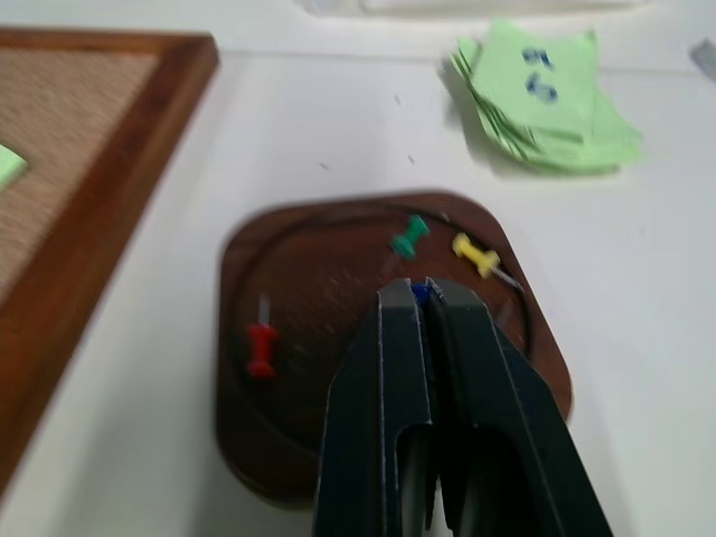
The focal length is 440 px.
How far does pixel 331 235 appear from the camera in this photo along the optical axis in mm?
140

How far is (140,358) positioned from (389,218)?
0.09 meters

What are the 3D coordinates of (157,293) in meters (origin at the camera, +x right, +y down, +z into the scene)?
(-0.060, 0.008, 0.136)

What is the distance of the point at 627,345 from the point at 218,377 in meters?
0.12

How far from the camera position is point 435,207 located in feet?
0.49

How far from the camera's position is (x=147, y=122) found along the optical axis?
17.2 centimetres

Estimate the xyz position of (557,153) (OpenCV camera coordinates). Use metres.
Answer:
(0.081, -0.045, 0.173)

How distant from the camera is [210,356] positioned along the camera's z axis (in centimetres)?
12.4

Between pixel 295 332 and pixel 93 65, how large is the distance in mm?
173

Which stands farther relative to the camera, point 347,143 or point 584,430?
point 347,143

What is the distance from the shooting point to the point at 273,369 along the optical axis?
114 mm

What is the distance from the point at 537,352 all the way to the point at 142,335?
0.11 meters

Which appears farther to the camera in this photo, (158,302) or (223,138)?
(223,138)

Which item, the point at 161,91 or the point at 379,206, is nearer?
the point at 379,206

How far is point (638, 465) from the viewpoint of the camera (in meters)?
0.11

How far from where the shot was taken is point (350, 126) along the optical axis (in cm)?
19.1

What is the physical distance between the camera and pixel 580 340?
0.417 feet
